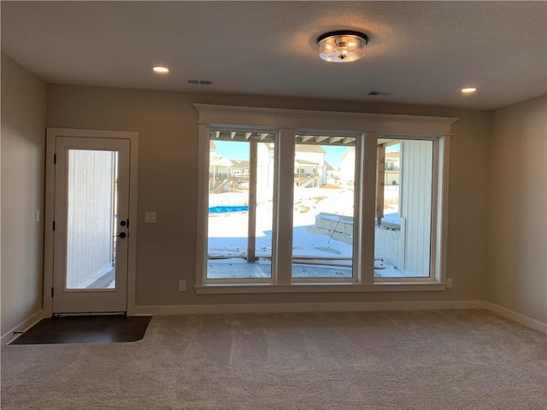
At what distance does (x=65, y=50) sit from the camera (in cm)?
298

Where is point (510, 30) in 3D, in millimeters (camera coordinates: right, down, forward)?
(1585, -1168, 2445)

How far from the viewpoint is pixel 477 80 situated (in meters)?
3.48

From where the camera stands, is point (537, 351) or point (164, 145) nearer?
point (537, 351)

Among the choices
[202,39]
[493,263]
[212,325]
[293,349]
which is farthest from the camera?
[493,263]

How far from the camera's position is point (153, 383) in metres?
2.61

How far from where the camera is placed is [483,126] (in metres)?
4.62

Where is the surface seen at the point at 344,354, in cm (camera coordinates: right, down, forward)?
(61, 129, 314)

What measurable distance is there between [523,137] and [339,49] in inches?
113

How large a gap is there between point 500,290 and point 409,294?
1.07 m

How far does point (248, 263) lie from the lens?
14.6ft

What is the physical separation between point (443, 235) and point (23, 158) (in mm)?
4662

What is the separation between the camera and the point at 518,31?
2.46 metres

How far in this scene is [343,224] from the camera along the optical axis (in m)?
4.61

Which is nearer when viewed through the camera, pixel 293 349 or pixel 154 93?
pixel 293 349

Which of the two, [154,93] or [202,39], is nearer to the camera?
[202,39]

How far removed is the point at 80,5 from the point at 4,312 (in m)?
2.61

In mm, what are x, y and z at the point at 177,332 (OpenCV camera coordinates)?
(-940, 1249, 3578)

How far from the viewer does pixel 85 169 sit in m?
4.07

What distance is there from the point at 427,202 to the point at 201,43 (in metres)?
3.39

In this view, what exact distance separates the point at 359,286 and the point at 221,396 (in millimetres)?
2461

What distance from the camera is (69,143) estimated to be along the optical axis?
13.0 ft

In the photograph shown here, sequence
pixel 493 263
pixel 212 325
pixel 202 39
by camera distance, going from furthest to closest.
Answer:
1. pixel 493 263
2. pixel 212 325
3. pixel 202 39
